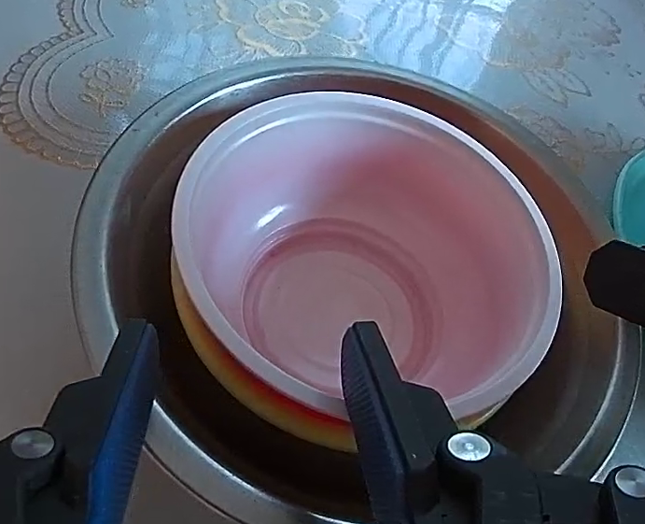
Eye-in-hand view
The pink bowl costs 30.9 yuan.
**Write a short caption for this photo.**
Black gripper fingers reach toward a pink bowl nested in a metal basin on a patterned tablecloth.

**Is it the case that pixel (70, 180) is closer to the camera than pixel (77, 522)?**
No.

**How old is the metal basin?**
Can't tell from the photo.

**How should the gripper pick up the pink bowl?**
Pinch its rim gently with one finger inside and one outside, then lift straight up.

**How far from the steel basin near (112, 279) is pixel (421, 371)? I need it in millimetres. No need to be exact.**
104 mm.

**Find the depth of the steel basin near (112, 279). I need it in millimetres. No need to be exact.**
141 mm.

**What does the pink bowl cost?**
The pink bowl costs 30.9 yuan.

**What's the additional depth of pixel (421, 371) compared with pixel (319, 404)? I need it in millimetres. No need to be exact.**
64 mm.

